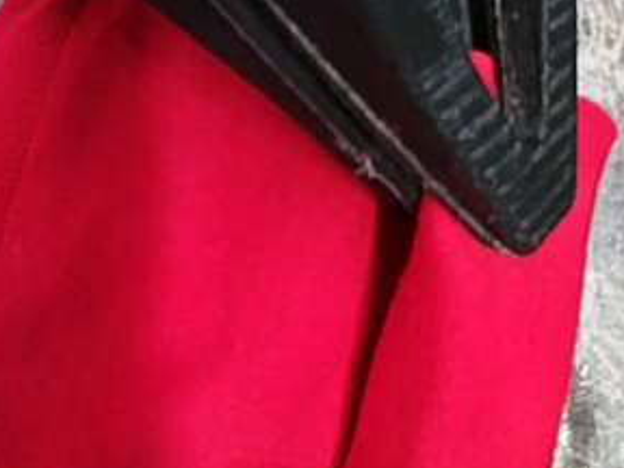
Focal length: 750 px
Estimate the distance from the camera to the point at [304, 209].
0.104 metres.
What's the depth of the point at [248, 113] in this frame?
0.105 metres.
please estimate depth for the point at [241, 7]
0.078 metres.
I want to know how far the point at [239, 120] is from the camera.
0.105 metres.
